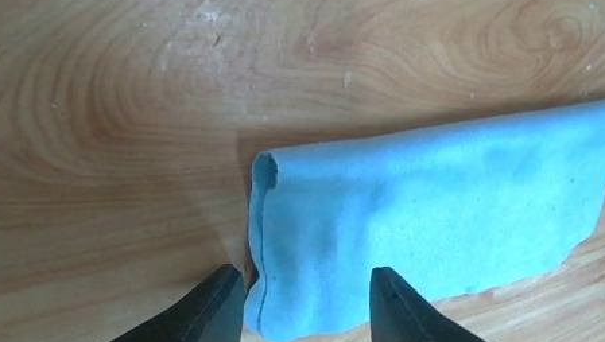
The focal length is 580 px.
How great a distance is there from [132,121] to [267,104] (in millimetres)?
31

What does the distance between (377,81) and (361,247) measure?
4.7 centimetres

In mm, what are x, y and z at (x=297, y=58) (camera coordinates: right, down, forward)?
(-1, -26, 136)

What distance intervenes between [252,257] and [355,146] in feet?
0.131

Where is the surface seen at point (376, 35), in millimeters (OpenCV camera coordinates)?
(18, -33, 144)

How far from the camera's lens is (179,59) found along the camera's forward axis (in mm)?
123

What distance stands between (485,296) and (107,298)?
13.3 cm

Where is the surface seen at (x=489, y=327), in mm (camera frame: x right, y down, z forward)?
(71, 59, 216)

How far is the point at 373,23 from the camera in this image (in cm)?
14.2

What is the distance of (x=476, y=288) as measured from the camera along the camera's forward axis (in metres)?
0.200

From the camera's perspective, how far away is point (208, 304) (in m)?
0.109

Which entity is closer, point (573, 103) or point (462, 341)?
point (462, 341)

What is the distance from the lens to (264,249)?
5.90 inches

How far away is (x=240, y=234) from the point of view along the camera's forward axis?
0.484 feet

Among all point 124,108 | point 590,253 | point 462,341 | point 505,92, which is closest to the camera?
point 462,341

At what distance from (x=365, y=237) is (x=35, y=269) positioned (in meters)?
0.085

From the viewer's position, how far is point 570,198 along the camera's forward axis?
0.667 ft

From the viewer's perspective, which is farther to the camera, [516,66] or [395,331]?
[516,66]

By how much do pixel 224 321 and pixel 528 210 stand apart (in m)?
0.123

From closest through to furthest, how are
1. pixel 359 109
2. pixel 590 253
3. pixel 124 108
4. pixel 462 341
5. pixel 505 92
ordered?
pixel 462 341, pixel 124 108, pixel 359 109, pixel 505 92, pixel 590 253

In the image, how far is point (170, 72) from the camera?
0.406 ft

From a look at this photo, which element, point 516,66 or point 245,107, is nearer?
point 245,107

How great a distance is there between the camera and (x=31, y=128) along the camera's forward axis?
0.115m
